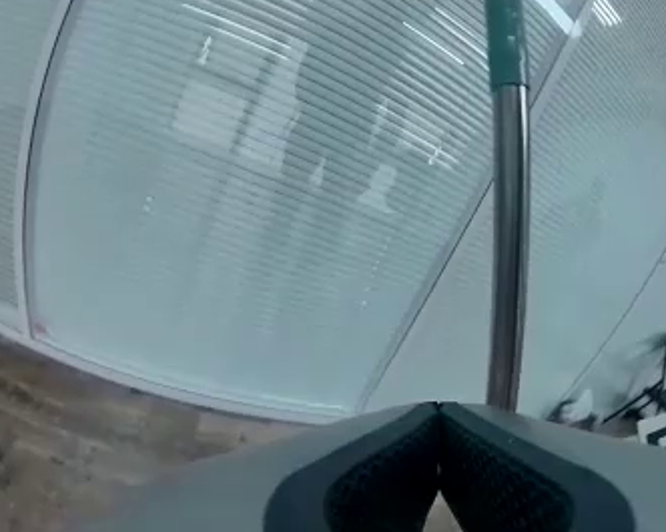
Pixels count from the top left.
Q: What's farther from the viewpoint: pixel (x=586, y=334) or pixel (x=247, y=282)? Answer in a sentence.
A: Pixel (x=586, y=334) is more distant.
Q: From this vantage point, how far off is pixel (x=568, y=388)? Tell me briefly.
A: About 1.103m.
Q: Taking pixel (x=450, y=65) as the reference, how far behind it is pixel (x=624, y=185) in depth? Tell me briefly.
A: 0.122m farther.
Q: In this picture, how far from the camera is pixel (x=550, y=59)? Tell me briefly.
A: Looks like 0.527m.
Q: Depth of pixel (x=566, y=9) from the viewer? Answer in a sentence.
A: It's 0.463m away.
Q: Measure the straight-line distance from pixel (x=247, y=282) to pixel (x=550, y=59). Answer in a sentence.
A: I'd say 0.934m.
